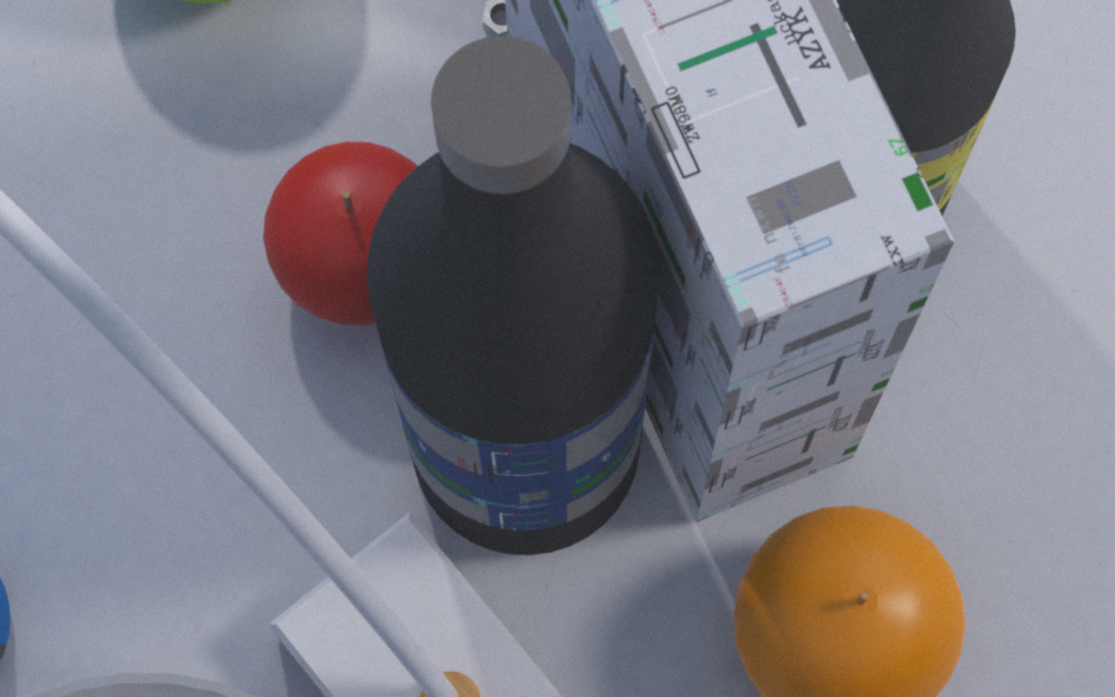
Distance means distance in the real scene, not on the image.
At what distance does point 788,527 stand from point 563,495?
77 millimetres

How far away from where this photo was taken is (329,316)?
0.79 metres

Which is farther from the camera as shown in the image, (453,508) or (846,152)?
(453,508)

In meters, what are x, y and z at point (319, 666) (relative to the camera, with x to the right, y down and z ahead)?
(-0.075, 0.100, 0.761)

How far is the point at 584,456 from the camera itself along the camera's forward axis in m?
0.69

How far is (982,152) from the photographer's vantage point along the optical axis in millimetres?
835

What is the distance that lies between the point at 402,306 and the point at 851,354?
0.426 feet

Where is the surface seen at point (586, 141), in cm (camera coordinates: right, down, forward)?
(0.9, -6.0, 70.6)

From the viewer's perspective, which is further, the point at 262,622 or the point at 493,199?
the point at 262,622

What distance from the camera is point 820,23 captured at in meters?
0.61

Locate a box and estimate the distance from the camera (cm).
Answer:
[753, 223], 59.2 cm

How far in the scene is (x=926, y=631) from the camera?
727mm

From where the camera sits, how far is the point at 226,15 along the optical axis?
33.48 inches

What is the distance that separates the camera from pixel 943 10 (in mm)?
650

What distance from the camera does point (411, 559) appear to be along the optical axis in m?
0.77

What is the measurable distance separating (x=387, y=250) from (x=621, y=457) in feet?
0.47

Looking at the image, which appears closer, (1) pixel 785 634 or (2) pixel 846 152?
(2) pixel 846 152

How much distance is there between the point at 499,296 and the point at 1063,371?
0.966 feet
